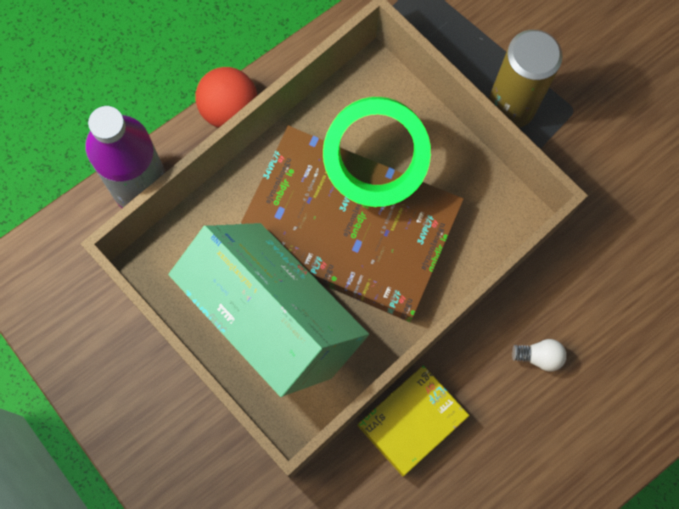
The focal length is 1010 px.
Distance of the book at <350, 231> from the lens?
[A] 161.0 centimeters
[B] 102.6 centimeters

B

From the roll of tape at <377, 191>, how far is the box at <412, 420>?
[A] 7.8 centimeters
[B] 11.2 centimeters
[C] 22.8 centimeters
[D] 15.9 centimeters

C

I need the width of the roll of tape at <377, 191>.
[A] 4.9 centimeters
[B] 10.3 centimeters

B

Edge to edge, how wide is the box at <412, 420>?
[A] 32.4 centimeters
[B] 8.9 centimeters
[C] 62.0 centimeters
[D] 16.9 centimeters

B

